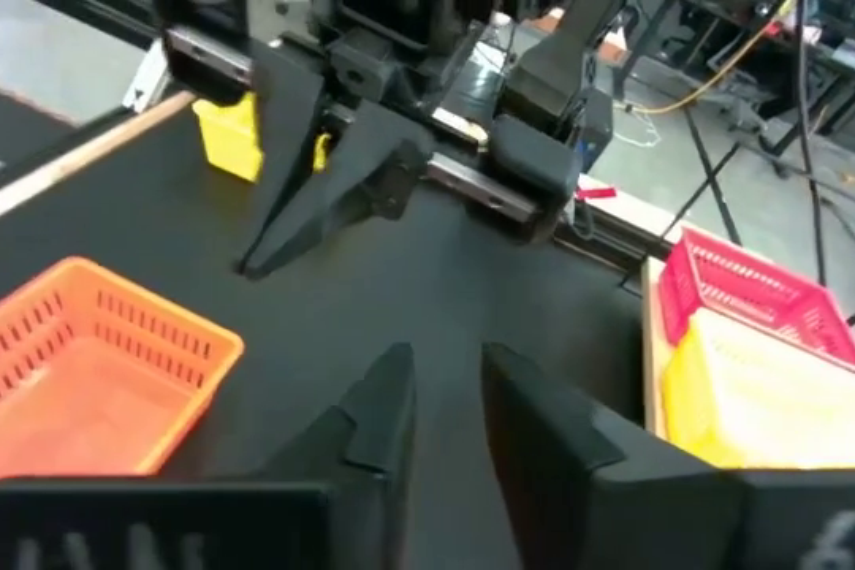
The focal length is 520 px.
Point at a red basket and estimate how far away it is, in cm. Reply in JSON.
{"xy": [716, 277], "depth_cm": 48.1}
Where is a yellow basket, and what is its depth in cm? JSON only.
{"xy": [771, 410], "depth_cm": 30.9}
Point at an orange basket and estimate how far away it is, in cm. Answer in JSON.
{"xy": [64, 388], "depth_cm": 28.9}
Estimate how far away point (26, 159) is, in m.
0.406
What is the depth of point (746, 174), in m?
3.339
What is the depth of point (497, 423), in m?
0.095
